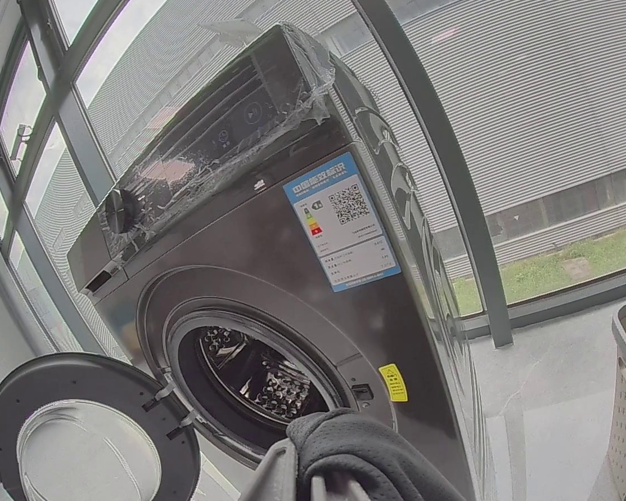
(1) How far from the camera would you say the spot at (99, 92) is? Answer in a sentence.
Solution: The depth is 127 cm.
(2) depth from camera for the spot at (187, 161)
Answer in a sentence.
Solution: I'd say 28 cm.
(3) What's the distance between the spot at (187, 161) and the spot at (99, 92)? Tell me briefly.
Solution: roughly 163 cm
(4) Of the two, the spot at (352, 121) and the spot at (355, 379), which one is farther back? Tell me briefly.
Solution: the spot at (355, 379)
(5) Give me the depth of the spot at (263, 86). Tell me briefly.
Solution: 23 cm, roughly.
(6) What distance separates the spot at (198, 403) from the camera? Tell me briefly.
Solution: Depth: 48 cm.
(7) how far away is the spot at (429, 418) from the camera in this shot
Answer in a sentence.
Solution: I'd estimate 29 cm.
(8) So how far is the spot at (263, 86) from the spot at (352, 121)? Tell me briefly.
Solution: Roughly 8 cm in a straight line.
